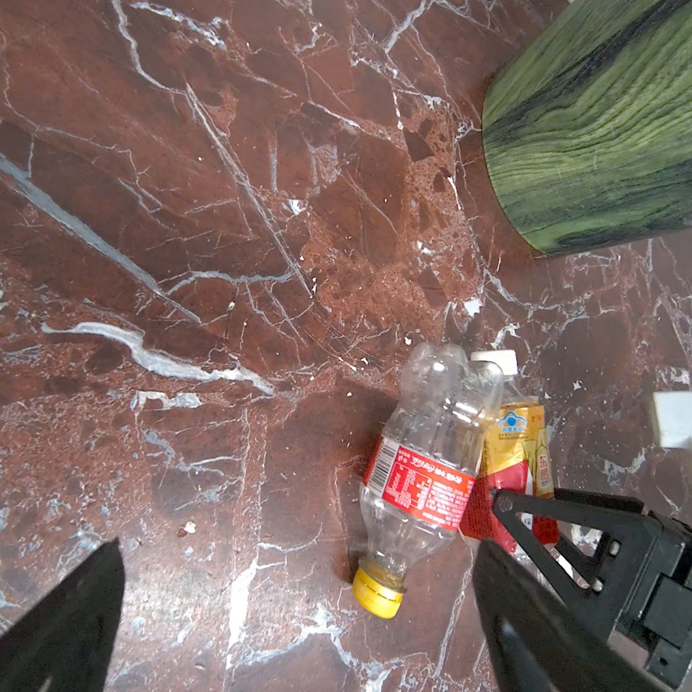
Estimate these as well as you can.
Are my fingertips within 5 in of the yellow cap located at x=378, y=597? No
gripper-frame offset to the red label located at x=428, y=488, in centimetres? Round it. Shift 8 cm to the right, 8 cm down and 10 cm forward.
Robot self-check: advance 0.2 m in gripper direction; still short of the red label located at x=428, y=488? No
